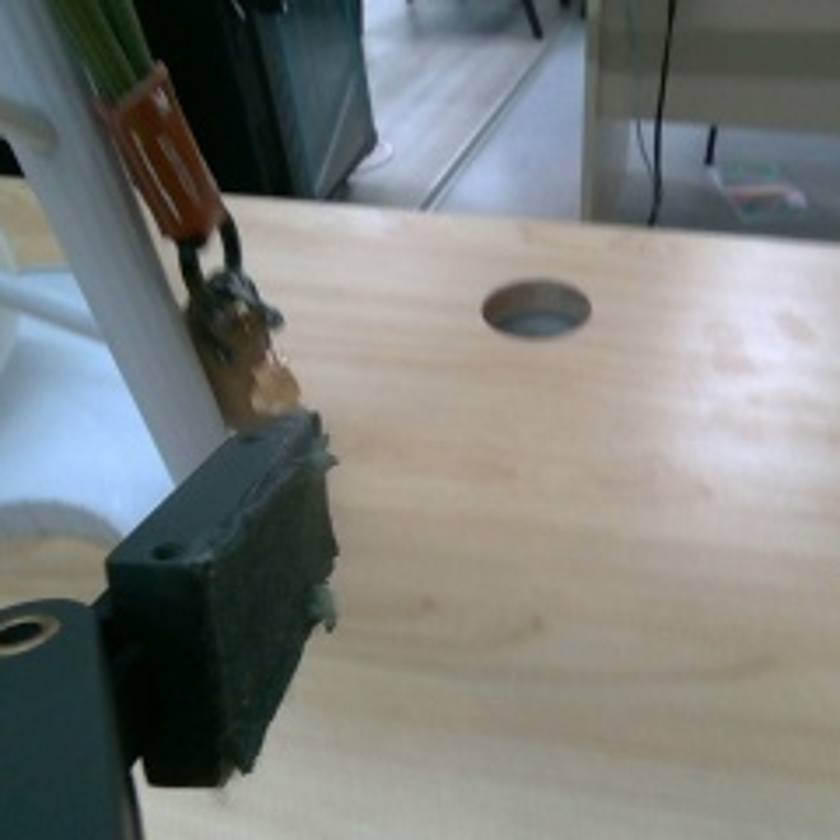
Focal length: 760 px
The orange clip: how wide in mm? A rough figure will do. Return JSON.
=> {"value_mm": 14}
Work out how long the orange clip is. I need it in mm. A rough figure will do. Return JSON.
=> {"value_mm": 35}
